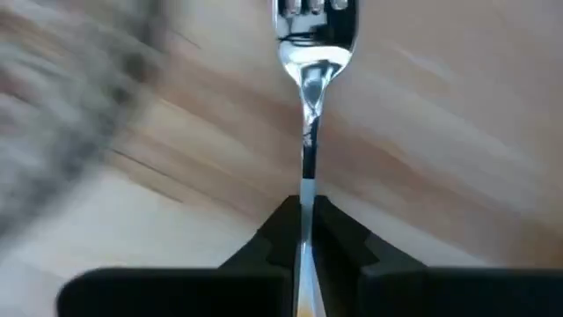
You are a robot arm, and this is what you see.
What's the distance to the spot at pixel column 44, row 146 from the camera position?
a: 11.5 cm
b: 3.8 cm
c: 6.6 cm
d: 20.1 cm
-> a
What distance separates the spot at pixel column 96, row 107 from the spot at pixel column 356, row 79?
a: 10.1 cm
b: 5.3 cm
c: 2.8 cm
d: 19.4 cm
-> a
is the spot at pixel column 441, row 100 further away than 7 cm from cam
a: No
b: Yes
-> b
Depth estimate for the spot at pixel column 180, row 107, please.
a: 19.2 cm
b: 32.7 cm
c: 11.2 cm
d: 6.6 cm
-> c
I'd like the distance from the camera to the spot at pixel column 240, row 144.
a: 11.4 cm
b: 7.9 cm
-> a
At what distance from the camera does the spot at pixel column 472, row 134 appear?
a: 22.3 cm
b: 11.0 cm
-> b
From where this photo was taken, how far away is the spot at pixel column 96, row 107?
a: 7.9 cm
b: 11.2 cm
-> b
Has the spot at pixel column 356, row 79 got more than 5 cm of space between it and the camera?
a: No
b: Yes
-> b
